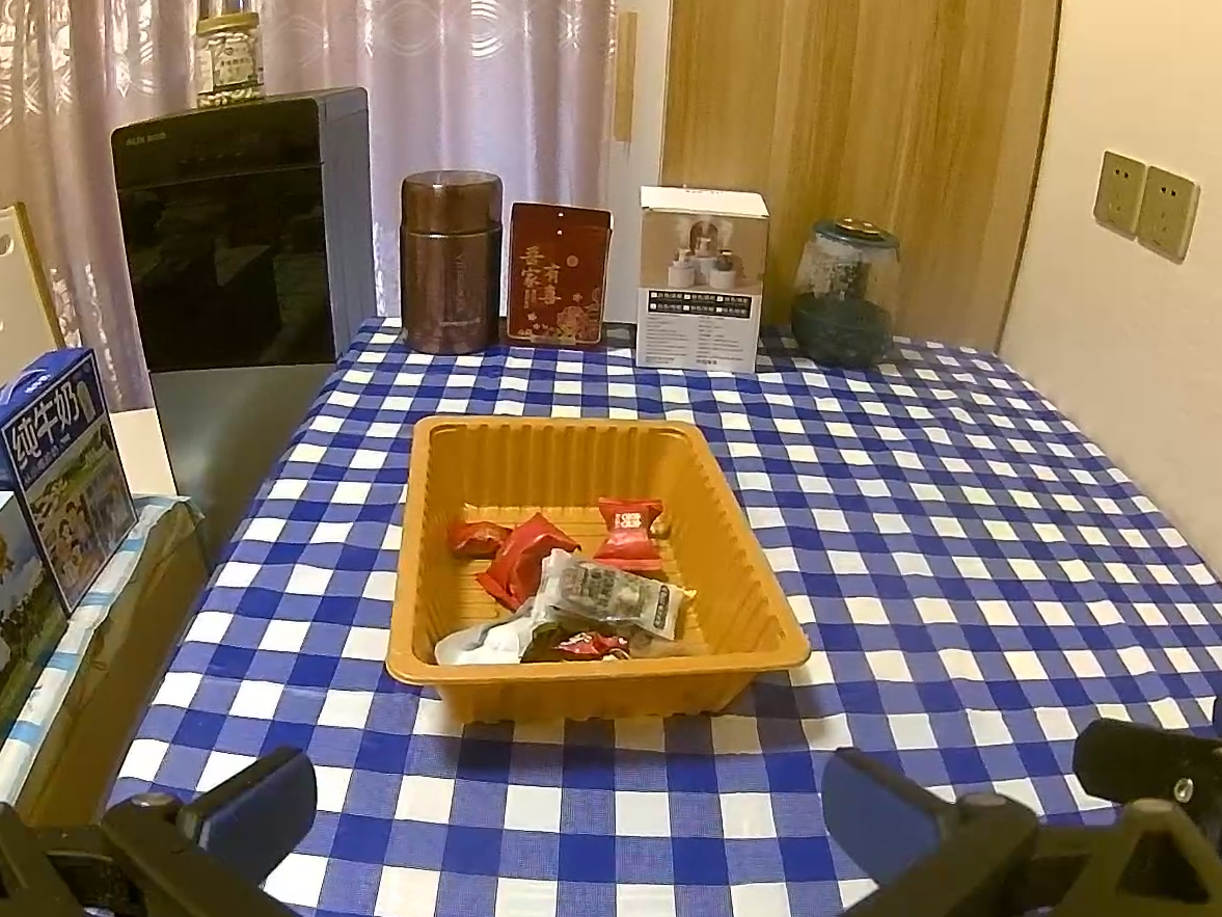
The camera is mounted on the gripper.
Input: If an ultrasonic sensor beside the lens pinged both, which echo would return first: the brown canister or the grey packet near 618,599?
Output: The grey packet.
Input: Moving the orange plastic tray near 426,490 away from the photo's centre by pushing: which side is the pusher on, right or left?
Output: Right.
Input: In pixel coordinates with the origin at the top-left and y increasing downward, which has the larger y value: the grey packet near 618,599 or the brown canister?
Output: The grey packet.
